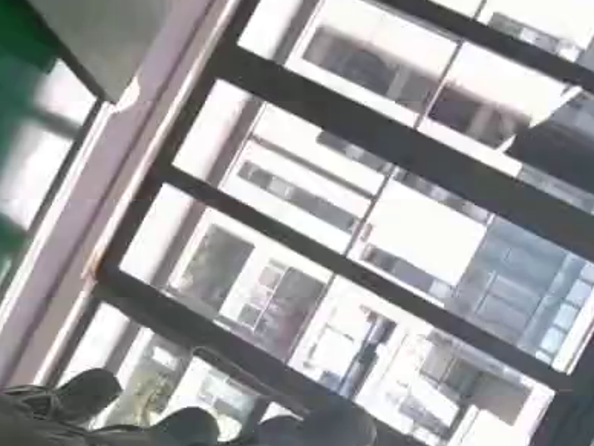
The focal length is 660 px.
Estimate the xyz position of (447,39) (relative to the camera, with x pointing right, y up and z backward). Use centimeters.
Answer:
(65.2, 81.5, -312.1)

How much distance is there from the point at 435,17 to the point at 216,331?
1.720 meters

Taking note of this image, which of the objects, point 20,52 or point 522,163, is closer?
point 20,52

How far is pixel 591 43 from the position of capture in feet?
10.031

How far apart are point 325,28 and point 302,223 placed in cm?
92.0

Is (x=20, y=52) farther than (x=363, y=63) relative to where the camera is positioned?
No

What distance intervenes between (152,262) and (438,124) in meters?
1.411

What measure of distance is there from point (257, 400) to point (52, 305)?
997mm

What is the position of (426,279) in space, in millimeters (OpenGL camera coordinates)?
(536, -245, -2934)

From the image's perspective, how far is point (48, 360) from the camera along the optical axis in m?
2.830

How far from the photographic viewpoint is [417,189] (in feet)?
9.878

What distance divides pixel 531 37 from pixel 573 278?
1056 millimetres

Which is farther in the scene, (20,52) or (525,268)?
(525,268)

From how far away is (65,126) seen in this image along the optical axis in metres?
0.805

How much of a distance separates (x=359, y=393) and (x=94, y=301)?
125.3cm

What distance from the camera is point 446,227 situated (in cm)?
296.9

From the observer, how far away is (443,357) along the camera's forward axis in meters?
2.871

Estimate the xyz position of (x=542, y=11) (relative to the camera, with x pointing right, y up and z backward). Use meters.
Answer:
(1.044, 0.913, -3.101)

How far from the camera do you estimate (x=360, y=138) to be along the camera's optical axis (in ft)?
10.024

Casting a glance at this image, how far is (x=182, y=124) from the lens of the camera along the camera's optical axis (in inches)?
120.79

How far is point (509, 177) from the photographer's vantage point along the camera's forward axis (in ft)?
9.781
